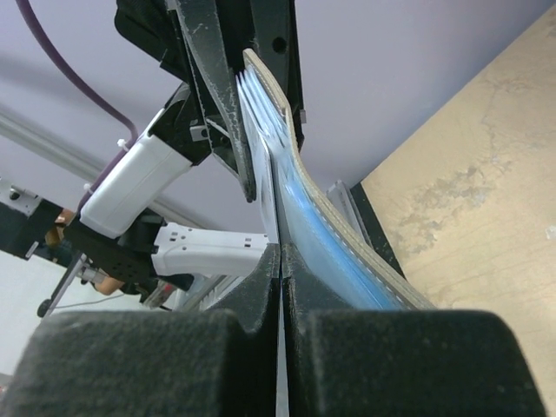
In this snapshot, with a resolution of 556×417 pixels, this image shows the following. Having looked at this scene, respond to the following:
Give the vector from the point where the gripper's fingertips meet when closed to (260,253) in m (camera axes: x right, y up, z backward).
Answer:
(-0.031, -0.039, -0.316)

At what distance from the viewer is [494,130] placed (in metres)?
0.509

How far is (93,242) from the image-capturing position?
419mm

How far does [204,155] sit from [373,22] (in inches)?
16.17

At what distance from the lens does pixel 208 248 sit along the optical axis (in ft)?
1.528

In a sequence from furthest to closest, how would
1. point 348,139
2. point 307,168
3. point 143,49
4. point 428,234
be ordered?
point 307,168, point 348,139, point 428,234, point 143,49

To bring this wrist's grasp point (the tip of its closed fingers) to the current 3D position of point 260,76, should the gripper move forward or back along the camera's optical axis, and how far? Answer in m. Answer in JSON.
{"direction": "forward", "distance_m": 0.022}

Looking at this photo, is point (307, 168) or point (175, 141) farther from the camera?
point (307, 168)

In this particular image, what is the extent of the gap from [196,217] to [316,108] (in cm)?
37.5

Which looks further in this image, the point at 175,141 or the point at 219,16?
the point at 175,141

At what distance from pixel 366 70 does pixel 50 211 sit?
103.9 cm

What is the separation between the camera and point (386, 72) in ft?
2.013

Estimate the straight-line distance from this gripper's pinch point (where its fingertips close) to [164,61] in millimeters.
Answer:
217

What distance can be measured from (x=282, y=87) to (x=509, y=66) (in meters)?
0.548

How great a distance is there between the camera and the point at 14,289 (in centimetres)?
241.6

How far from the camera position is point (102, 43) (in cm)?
55.1

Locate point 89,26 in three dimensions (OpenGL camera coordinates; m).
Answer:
(-0.308, 0.296, -0.535)

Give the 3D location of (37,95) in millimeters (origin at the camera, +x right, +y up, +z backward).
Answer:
(-442, 210, -605)

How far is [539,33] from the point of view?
537 millimetres

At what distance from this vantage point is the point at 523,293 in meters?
0.368

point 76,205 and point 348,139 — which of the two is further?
point 76,205

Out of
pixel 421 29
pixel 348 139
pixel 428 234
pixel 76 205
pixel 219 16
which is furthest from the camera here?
pixel 76 205

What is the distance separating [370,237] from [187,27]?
50.3 centimetres

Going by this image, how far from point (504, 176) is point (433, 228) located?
0.117 m

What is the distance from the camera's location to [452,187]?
520 millimetres

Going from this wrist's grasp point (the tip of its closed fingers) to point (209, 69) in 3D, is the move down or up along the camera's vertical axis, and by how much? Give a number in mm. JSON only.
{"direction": "up", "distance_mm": 91}

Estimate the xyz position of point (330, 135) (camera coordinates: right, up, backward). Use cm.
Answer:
(9.5, 15.6, -69.1)
